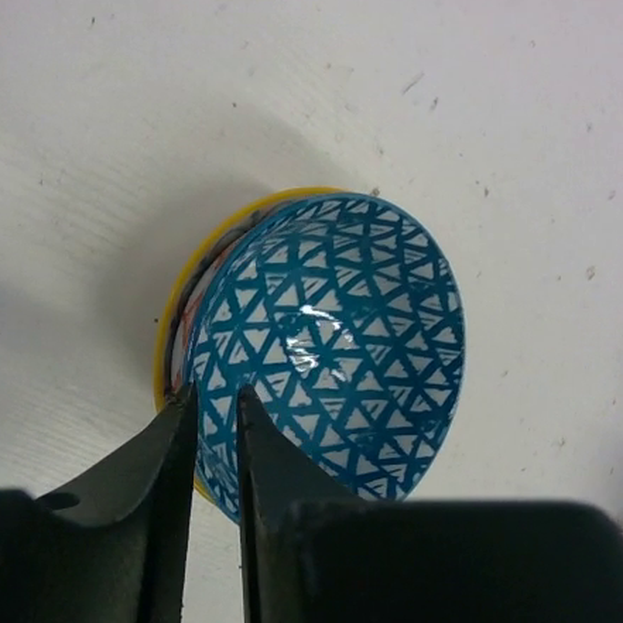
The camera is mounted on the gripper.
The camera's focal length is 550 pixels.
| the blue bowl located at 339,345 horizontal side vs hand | right |
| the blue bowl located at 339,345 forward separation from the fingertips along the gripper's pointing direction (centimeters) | 6 |
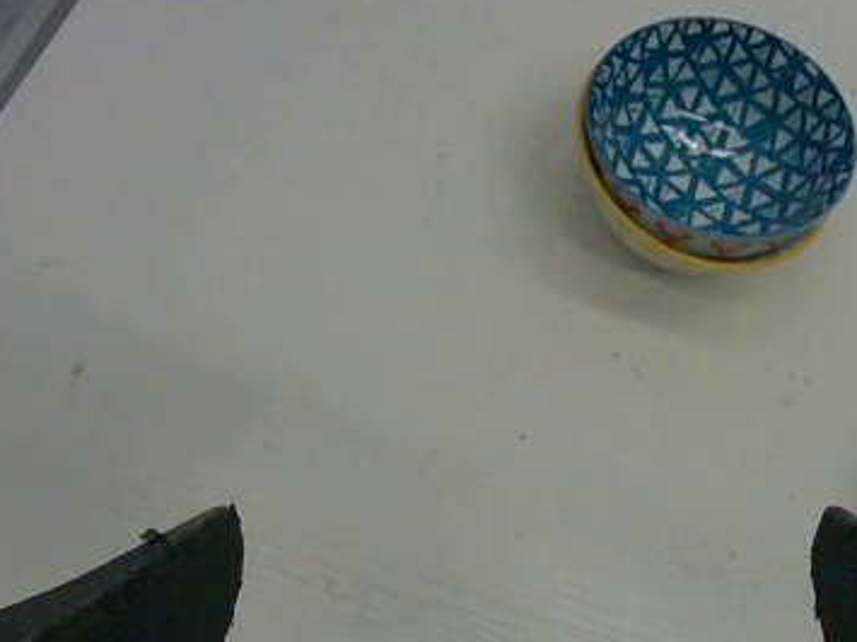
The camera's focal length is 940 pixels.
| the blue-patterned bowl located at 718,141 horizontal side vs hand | right |
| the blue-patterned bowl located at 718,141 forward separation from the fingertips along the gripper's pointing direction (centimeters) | 32 |
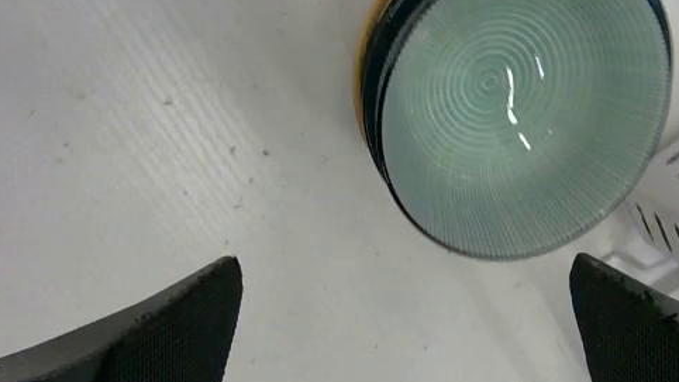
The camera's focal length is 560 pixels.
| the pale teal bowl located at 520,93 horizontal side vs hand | right |
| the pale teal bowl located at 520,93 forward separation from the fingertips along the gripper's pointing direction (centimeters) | 11 |
